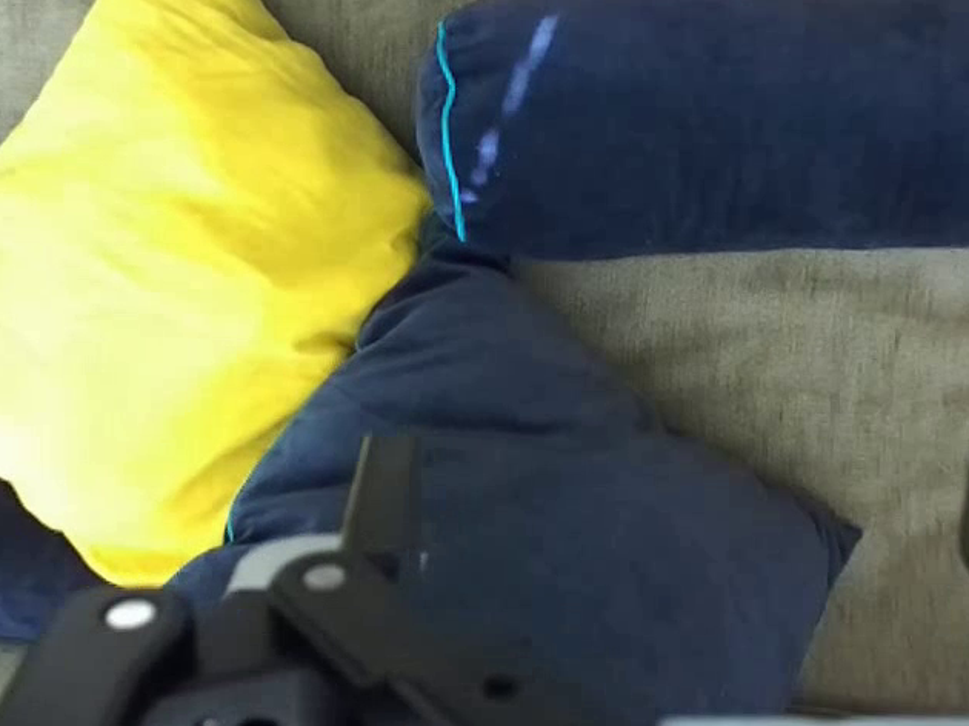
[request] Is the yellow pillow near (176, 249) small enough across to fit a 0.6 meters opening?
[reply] yes
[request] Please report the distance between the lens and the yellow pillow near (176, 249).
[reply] Estimated at 0.729 meters.
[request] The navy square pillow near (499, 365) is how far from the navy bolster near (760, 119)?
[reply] They're about 0.220 meters apart.
